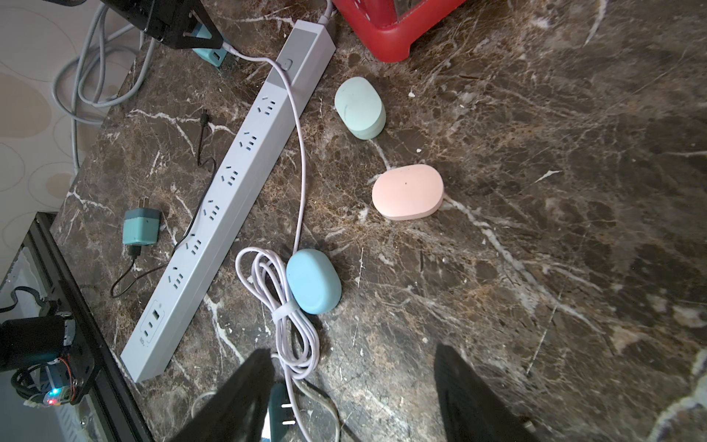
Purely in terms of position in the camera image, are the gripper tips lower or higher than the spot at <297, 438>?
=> higher
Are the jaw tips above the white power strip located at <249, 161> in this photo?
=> no
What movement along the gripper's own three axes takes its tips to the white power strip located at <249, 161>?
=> left by 0.117 m, up by 0.019 m and forward by 0.208 m
